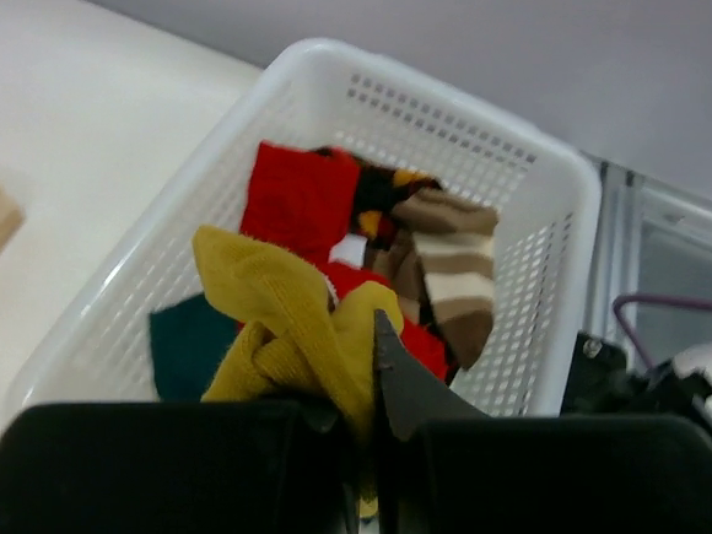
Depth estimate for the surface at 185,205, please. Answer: 30.2 cm.
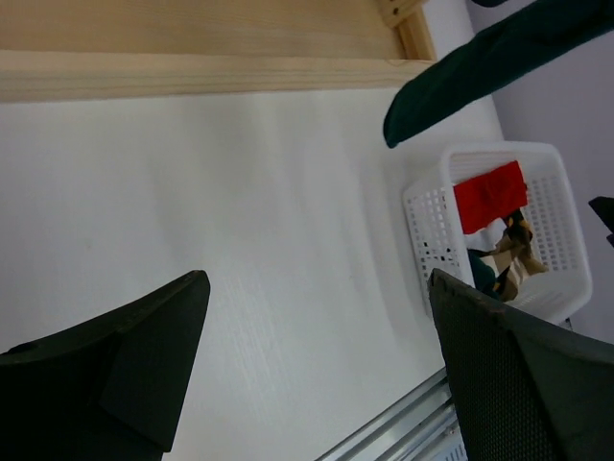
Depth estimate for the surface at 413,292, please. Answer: 51.8 cm.
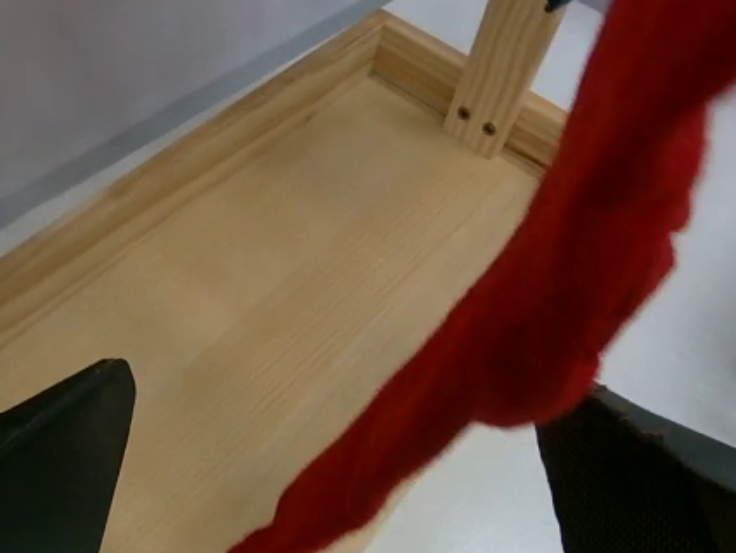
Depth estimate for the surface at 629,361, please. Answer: 43.8 cm.
